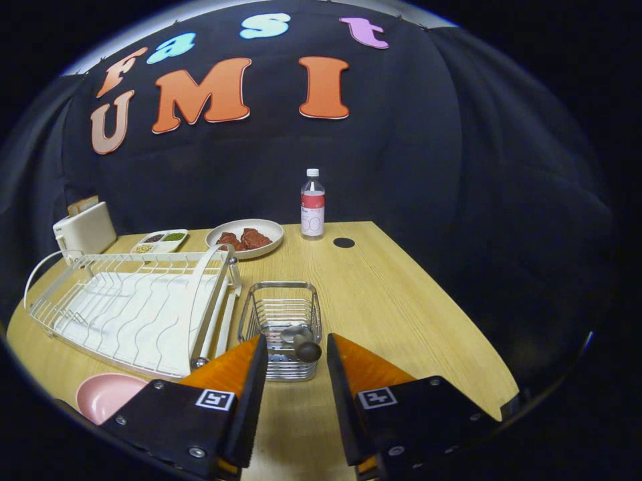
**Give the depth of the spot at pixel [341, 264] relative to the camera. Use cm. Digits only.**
43.5

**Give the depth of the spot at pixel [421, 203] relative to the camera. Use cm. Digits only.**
70.5

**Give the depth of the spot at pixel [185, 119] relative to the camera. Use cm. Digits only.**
48.6

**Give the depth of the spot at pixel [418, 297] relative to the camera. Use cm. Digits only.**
33.2

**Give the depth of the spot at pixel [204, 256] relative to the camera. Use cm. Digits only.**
20.2

